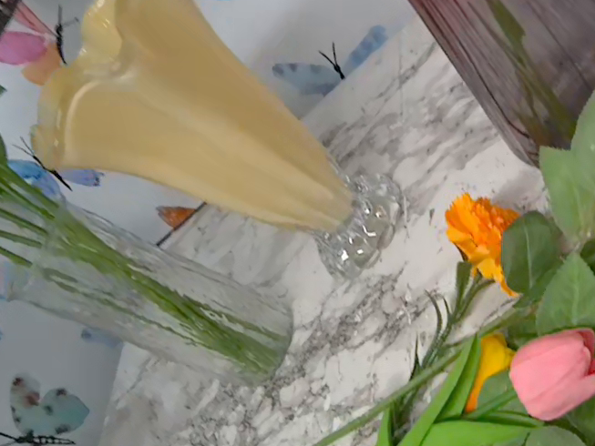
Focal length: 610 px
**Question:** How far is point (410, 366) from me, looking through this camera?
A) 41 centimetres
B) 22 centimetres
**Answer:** A

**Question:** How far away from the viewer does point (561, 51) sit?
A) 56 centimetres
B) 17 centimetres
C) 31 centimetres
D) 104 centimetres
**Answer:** C

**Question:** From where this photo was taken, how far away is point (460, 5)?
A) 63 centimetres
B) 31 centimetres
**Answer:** B

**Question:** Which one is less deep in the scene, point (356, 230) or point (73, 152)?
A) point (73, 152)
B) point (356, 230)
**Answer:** A

